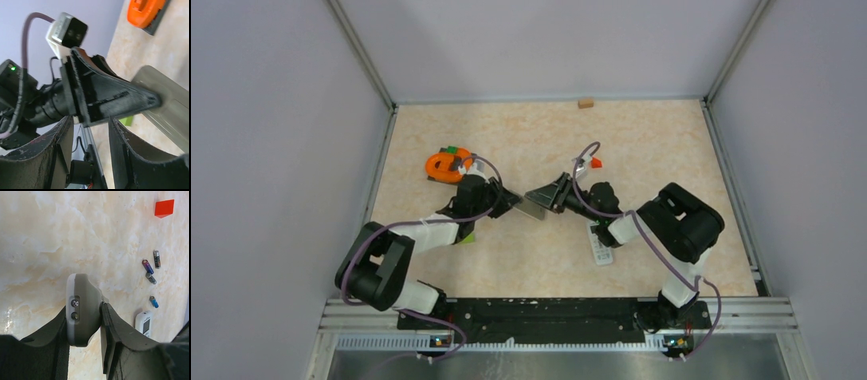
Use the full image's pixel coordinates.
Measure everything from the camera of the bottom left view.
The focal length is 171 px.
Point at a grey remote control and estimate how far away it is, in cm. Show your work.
Location: (81, 297)
Opposite edges: (83, 346), (84, 273)
Apparent size = √((84 - 83)² + (346 - 273)²) = 73 px
True size ≈ 4.6 cm
Depth = focal length × true size / apparent size = 171 × 4.6 / 73 = 10.8 cm
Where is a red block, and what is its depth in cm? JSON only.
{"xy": [164, 208], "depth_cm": 32.2}
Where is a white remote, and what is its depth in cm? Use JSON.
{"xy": [144, 322], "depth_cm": 33.5}
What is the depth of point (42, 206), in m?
0.16
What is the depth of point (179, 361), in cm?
3.3
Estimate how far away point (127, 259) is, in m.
0.29
